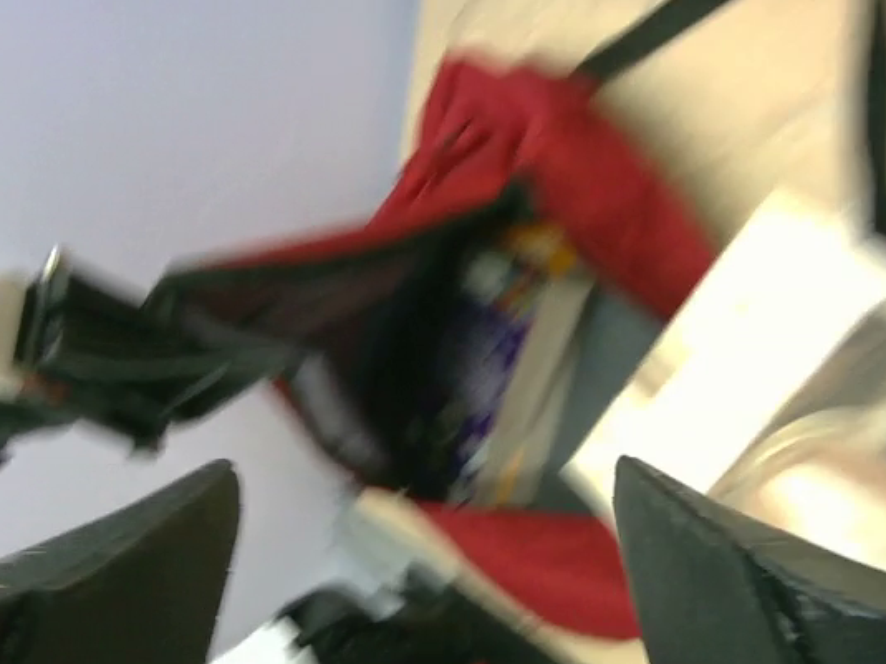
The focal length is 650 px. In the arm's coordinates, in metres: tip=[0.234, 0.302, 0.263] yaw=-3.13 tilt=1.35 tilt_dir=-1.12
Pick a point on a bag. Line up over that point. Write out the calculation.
Bag: at (514, 151)
Where the gripper would land: (868, 492)
Error right in the image ≈ -0.165 m
Error up in the image ≈ 0.217 m
Image right, in the arm's axes = (cos(yaw), sin(yaw)) = (cos(-3.13), sin(-3.13)) = (-1.000, -0.012)
Image up, in the arm's axes = (-sin(yaw), cos(yaw)) = (0.012, -1.000)
Move = error right × image right + error up × image up = -0.165 × (-1.000, -0.012) + 0.217 × (0.012, -1.000) = (0.168, -0.215) m
Target = tip + move = (0.234, 0.302) + (0.168, -0.215) = (0.402, 0.087) m
Distance to move = √(0.168² + (-0.215)²) = 0.273 m
Lined up to begin with (within 0.02 m)? 0.273 ≥ 0.02, so no
